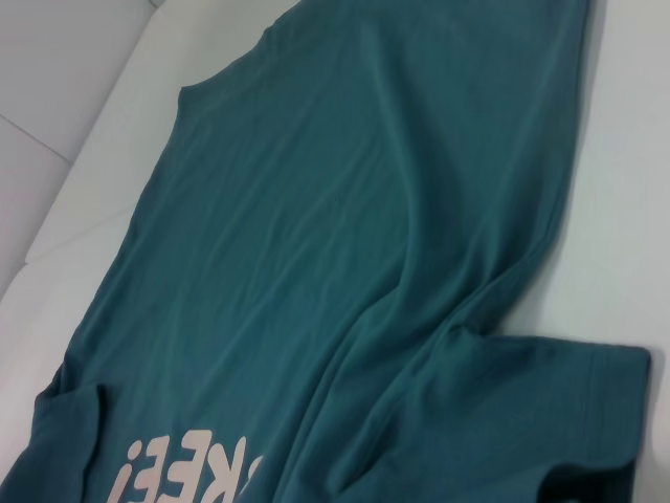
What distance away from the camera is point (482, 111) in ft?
1.224

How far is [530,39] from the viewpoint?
379 millimetres

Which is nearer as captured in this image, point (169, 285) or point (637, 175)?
point (637, 175)

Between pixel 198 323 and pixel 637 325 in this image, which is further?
pixel 198 323

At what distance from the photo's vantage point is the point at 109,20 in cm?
116.6

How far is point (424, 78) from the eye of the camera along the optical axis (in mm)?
434

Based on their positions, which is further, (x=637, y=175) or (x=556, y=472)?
(x=637, y=175)

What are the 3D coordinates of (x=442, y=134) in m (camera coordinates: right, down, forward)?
(0.061, -0.073, 0.385)

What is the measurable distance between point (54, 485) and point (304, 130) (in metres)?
0.333

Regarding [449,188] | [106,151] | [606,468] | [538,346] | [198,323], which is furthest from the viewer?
[106,151]

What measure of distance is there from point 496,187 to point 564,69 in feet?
0.252

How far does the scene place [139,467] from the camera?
42.3cm

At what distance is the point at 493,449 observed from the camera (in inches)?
9.82

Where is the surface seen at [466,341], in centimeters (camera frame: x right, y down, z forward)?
(5.5, 3.8, 28.1)

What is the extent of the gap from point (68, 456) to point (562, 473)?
0.397 meters

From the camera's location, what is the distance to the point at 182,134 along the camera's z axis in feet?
2.388

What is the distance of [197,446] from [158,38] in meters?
0.888

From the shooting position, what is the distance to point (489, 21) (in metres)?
0.418

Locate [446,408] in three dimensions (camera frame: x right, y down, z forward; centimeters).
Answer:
(4.5, 6.5, 27.2)

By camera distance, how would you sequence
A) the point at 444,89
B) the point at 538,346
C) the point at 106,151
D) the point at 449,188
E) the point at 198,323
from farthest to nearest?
the point at 106,151
the point at 198,323
the point at 444,89
the point at 449,188
the point at 538,346

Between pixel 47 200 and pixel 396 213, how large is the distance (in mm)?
823

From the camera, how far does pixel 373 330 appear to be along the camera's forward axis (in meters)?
0.328

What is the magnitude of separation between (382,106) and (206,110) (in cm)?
32.7
